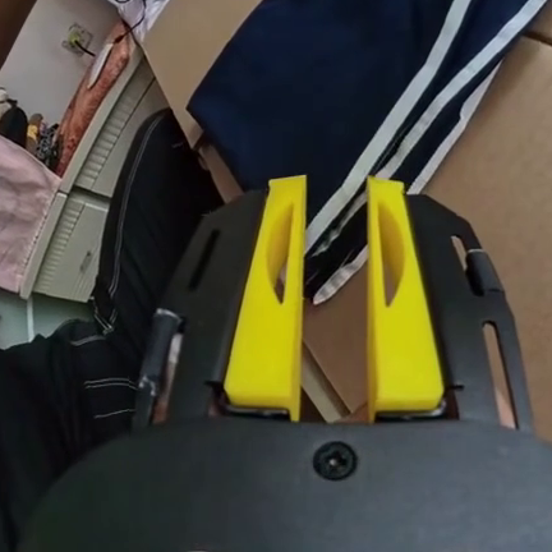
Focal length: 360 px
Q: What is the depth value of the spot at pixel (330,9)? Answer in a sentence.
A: From the look of it, the spot at pixel (330,9) is 37.2 centimetres from the camera.
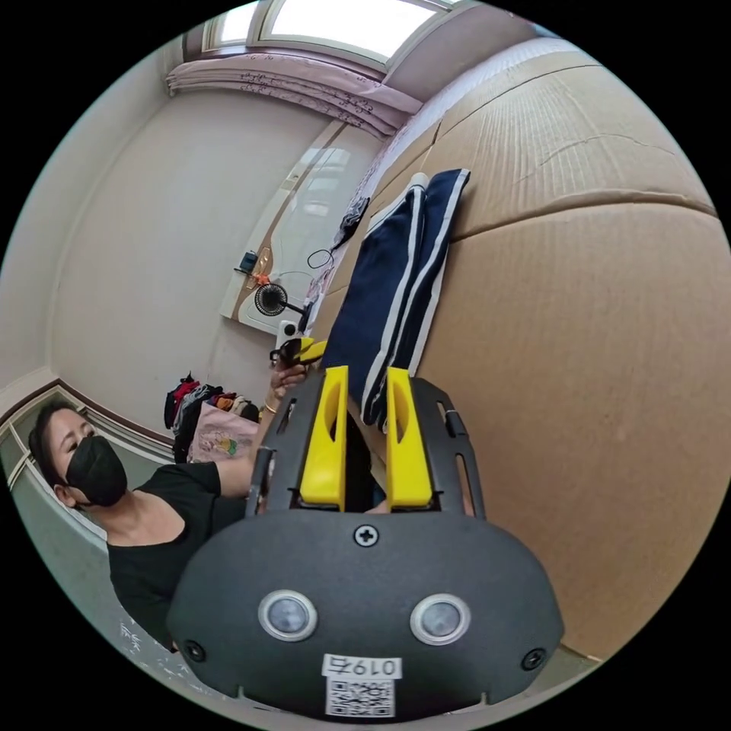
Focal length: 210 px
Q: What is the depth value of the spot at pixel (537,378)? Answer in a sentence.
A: From the look of it, the spot at pixel (537,378) is 15.5 centimetres from the camera.
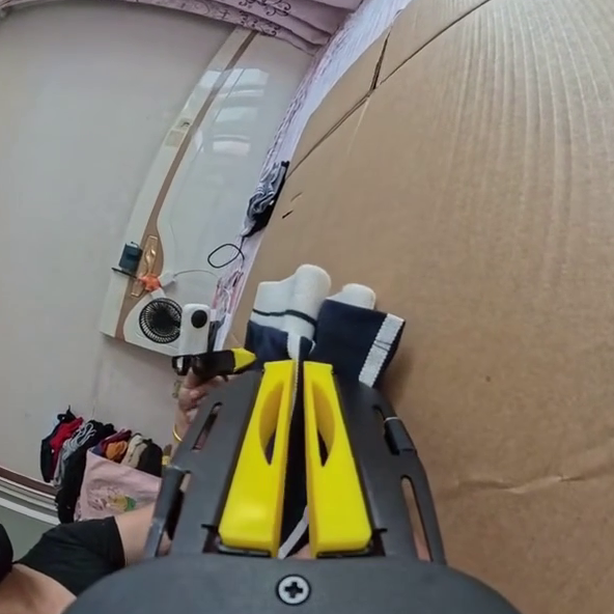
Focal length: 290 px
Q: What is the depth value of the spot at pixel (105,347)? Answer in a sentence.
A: From the look of it, the spot at pixel (105,347) is 200.0 centimetres from the camera.
